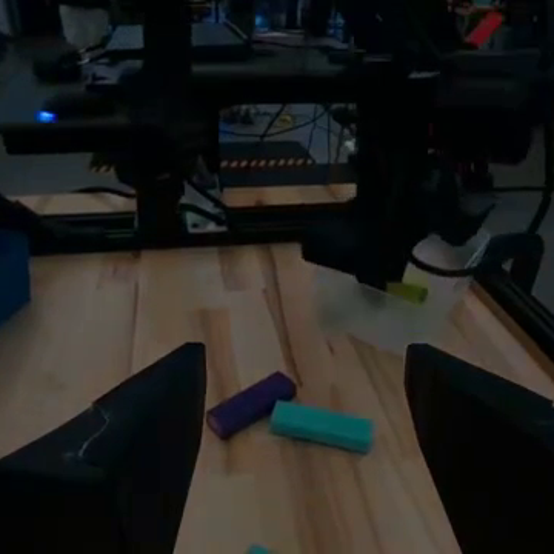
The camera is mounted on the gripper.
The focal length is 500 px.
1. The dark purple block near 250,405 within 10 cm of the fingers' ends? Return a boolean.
false
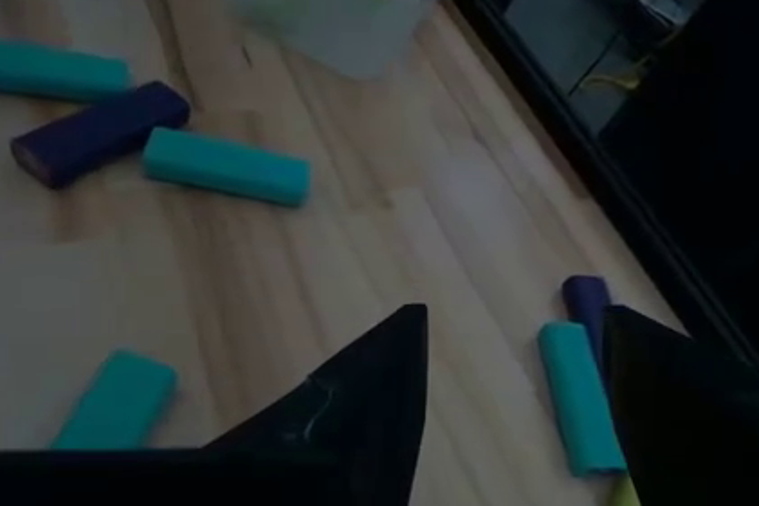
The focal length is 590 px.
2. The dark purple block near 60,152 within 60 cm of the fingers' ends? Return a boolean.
true
